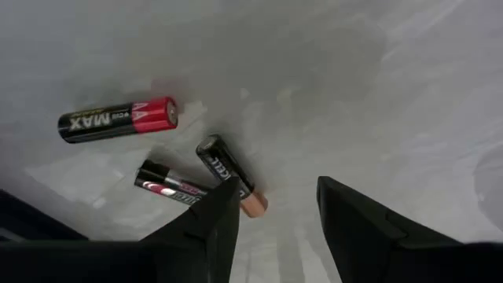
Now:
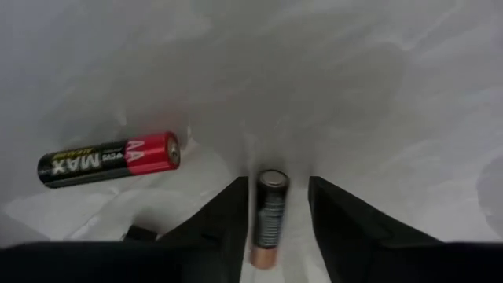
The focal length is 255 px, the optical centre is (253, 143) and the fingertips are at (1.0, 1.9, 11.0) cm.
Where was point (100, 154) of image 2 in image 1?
[110, 113]
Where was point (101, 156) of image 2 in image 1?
[111, 115]
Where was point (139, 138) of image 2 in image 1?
[143, 101]
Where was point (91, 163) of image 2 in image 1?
[103, 121]
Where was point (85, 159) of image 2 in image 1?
[97, 118]
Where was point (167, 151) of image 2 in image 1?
[166, 112]
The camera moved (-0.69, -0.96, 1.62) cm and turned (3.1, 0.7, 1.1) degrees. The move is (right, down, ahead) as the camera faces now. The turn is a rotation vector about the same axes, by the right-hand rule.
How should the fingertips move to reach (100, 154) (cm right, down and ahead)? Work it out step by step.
In image 1: (110, 113)
Lens distortion: small
With the camera's turn undone = (110, 113) rotated by (-3.1, -0.7, -1.1) degrees = (106, 130)
Disparity in y = 130 - 154 = -24 px
Pixels from centre = 130 - 143 = -13 px
Depth = (focal length * move down - pixels from centre * move ahead) / disparity = (255 * (-0.96) - (-13) * 1.62) / (-24) = (-244.8 - (-21.06)) / (-24) = -223.74 / (-24) = 9.3 cm
Right of the camera = (x - centre x) * depth / focal length = (100 - 253) * 9.3 / 255 = -5.6 cm
Down from the camera = (y - centre y) * depth / focal length = (154 - 143) * 9.3 / 255 = 0.4 cm
From the fingertips = (right, down, depth) - fingertips = (-5.6, 0.4, 9.3) - (1.0, 1.9, 11.0) = (-6.6, -1.5, -1.7) cm
Between the fingers? no
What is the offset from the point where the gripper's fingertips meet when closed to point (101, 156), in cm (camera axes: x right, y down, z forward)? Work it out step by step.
In image 1: (111, 115)
Lens distortion: small
With the camera's turn undone = (111, 115) rotated by (-3.1, -0.7, -1.1) degrees = (107, 132)
Disparity in y = 132 - 156 = -24 px
Pixels from centre = 132 - 143 = -11 px
Depth = (focal length * move down - pixels from centre * move ahead) / disparity = (255 * (-0.96) - (-11) * 1.62) / (-24) = (-244.8 - (-17.82)) / (-24) = -226.98 / (-24) = 9.5 cm
Right of the camera = (x - centre x) * depth / focal length = (101 - 253) * 9.5 / 255 = -5.7 cm
Down from the camera = (y - centre y) * depth / focal length = (156 - 143) * 9.5 / 255 = 0.5 cm
From the fingertips = (right, down, depth) - fingertips = (-5.7, 0.5, 9.5) - (1.0, 1.9, 11.0) = (-6.7, -1.4, -1.5) cm
Between the fingers? no
